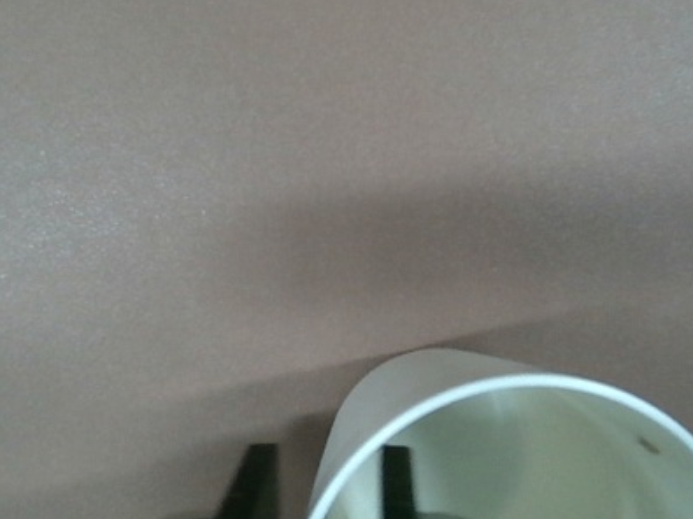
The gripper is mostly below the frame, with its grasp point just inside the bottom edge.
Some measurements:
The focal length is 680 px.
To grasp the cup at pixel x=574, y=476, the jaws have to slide right.
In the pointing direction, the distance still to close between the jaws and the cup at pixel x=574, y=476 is 0.5 inches.
